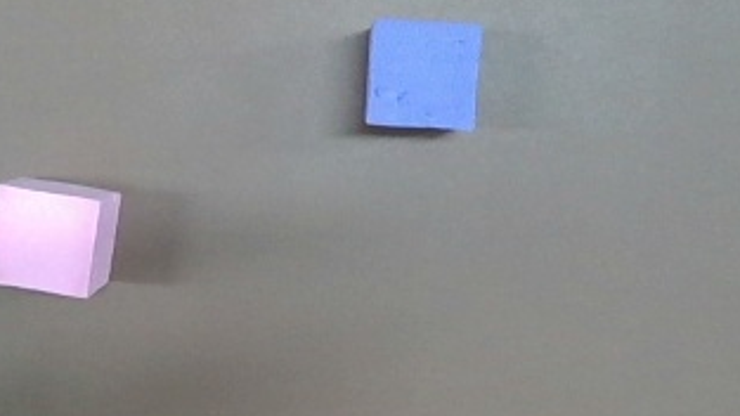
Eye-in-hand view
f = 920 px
The purple block @ (424, 60) doesn't move. Which way, right or left, does the pink block @ (50, 242) need to travel in the image to reach it?
A: left
B: right

B

Compared with 8 cm, is the purple block @ (424, 60) narrower?
A: Yes
B: No

A

Considering only the image's vertical axis, to reach the purple block @ (424, 60), which way does the pink block @ (50, 242) need to move?
A: down
B: up

B

